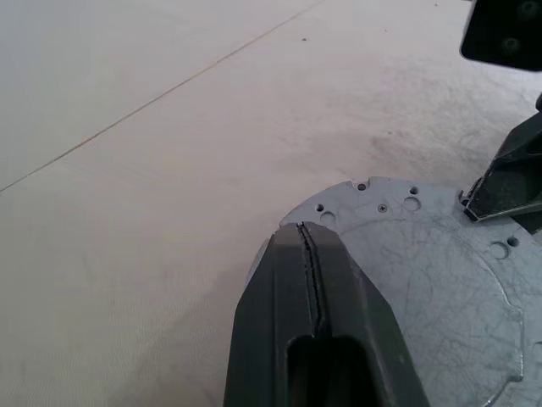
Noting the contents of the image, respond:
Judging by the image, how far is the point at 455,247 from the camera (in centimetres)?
10.2

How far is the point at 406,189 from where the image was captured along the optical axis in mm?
116

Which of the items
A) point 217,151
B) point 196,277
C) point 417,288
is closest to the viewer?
point 417,288

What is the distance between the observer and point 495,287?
0.093 m

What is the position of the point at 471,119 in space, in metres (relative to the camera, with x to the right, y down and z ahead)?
(0.121, -0.052, 0.199)

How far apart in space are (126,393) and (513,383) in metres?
0.112

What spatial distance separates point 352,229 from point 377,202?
0.047 feet

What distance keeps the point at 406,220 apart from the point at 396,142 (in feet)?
0.312

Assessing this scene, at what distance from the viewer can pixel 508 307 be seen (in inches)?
3.51

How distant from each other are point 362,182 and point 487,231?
0.042m

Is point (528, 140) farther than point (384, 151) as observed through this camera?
No

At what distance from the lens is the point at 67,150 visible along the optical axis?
18.4 cm

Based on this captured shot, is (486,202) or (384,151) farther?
(384,151)

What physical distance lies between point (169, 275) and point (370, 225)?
0.263 feet

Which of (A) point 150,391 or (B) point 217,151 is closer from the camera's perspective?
(A) point 150,391

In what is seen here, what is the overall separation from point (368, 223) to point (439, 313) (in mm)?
33

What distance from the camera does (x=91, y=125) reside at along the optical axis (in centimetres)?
19.6

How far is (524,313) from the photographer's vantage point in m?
0.088

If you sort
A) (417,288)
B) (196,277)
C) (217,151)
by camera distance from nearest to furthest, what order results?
1. (417,288)
2. (196,277)
3. (217,151)

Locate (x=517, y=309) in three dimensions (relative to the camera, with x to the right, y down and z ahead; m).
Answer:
(0.067, 0.029, 0.089)

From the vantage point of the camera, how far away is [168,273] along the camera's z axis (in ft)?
0.440

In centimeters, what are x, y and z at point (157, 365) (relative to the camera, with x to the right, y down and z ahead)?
(-3.9, 5.5, 11.3)

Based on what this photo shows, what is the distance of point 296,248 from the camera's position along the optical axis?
7.4 centimetres
